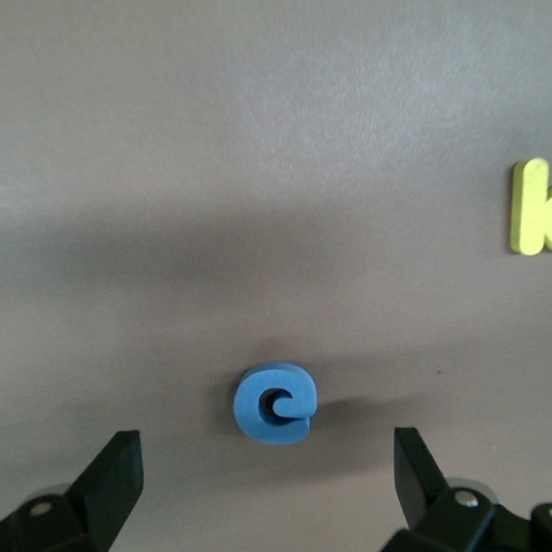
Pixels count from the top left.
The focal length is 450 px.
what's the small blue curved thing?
It's a blue letter that looks like a lowercase e or a G.
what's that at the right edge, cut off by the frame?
a yellow letter k
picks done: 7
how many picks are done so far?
7 picks
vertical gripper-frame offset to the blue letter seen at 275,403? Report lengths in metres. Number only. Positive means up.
0.012
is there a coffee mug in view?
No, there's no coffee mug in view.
